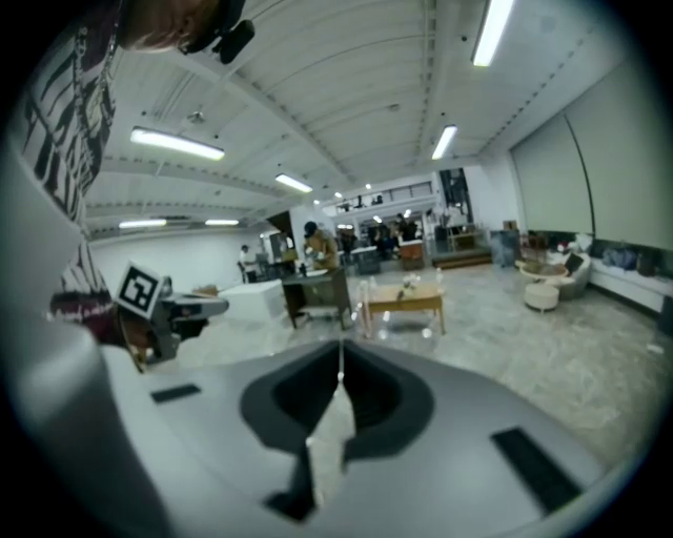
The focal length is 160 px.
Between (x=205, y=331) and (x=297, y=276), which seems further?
(x=205, y=331)

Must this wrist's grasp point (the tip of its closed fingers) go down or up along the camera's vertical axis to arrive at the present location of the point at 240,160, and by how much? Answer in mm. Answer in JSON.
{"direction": "up", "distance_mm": 1879}

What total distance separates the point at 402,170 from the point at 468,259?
2972 mm

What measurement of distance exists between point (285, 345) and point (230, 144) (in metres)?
2.953

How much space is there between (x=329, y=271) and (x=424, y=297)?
1178 mm

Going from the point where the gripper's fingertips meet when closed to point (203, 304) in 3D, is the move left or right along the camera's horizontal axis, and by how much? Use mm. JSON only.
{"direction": "left", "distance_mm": 230}

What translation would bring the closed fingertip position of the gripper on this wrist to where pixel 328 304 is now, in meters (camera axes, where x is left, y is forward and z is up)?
(0.183, 2.224, -0.547)

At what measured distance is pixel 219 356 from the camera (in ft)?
5.310

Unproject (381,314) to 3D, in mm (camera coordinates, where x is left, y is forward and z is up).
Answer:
(-565, 2129, -710)

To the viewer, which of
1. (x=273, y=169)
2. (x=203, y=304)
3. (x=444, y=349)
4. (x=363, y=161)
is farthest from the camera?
(x=363, y=161)

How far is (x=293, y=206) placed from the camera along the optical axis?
5.166 meters

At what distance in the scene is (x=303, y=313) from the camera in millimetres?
2670

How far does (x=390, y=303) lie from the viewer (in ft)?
4.890

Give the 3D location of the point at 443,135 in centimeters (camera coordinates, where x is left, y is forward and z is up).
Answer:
(-161.7, 180.6, 205.9)

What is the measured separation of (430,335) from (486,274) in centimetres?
228.5

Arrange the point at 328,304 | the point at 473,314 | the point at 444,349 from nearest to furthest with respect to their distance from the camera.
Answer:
the point at 444,349, the point at 473,314, the point at 328,304

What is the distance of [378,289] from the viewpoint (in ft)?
6.140

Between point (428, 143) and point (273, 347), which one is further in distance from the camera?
point (428, 143)

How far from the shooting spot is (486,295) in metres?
1.800

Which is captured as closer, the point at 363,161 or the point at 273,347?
the point at 273,347

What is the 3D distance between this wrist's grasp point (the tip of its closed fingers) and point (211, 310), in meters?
0.256

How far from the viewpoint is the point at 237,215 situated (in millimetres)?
4550

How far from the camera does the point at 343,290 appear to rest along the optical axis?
208.7cm

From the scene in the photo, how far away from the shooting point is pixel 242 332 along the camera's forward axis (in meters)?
2.258

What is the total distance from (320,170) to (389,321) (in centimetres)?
351.7

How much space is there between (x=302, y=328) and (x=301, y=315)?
460mm

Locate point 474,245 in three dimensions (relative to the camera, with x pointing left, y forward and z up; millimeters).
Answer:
(-4474, 4329, 646)
